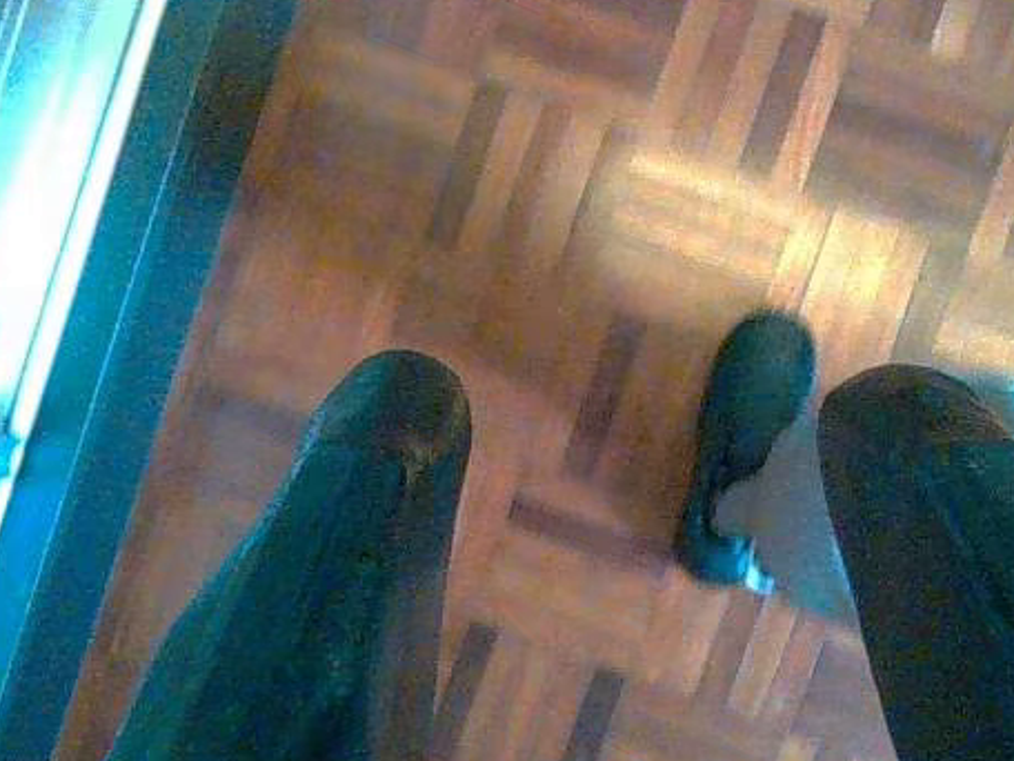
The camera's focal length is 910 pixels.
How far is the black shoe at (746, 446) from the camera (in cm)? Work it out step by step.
Physical size ≈ 19.0 cm
Endpoints: (717, 584), (775, 312)
Size in the image = √((775 − 717)² + (584 − 312)²) = 278 px
Depth = focal length × physical size / size in the image = 910 × 19.0 / 278 = 62.2 cm
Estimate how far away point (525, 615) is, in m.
0.653
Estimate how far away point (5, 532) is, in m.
0.555
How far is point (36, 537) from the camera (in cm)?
56.7
